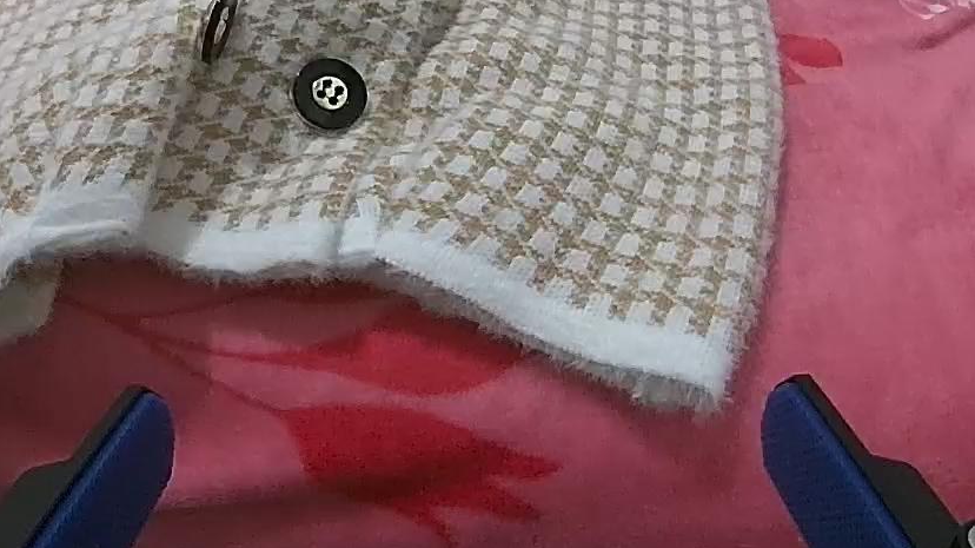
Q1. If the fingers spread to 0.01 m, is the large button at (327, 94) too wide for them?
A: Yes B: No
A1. A

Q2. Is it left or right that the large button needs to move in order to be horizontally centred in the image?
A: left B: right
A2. B

